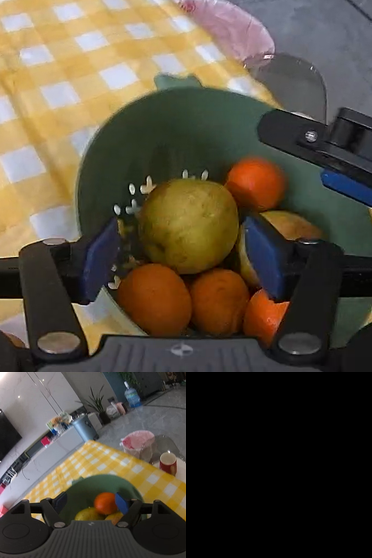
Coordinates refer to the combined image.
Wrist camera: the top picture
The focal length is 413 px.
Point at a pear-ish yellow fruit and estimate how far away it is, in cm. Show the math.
Pixel: (186, 223)
Edge pixels: (188, 178), (188, 274)
Size in pixels = 274 - 178 = 96 px
True size: about 5.9 cm
Distance = focal length * true size / size in pixels = 413 * 5.9 / 96 = 25.4 cm
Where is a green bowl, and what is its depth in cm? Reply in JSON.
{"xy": [124, 144], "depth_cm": 25.7}
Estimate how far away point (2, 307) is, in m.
0.217
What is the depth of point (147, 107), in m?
0.263
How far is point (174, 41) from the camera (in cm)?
44.7
